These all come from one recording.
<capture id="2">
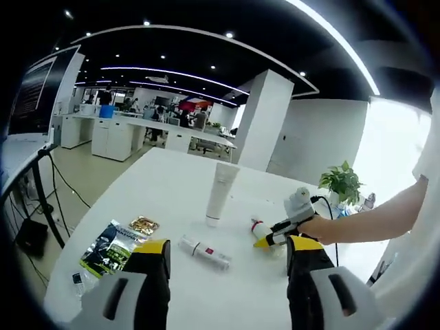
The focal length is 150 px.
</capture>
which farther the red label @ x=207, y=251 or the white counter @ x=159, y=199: white counter
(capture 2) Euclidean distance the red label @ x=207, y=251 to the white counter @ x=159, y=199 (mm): 254
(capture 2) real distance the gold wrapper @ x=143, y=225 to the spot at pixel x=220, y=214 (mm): 214
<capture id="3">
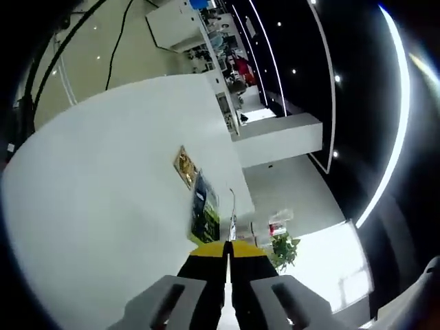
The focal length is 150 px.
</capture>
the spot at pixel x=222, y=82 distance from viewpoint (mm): 2031
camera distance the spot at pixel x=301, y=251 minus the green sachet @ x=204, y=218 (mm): 1845
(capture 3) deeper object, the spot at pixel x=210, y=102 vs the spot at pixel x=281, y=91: spot at pixel x=281, y=91
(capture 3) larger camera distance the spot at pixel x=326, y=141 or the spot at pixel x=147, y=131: spot at pixel x=326, y=141
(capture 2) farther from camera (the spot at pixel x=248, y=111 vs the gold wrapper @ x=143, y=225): spot at pixel x=248, y=111
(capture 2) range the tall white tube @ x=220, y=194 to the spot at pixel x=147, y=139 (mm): 4252
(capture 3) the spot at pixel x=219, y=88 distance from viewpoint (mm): 1856
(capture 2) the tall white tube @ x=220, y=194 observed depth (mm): 377
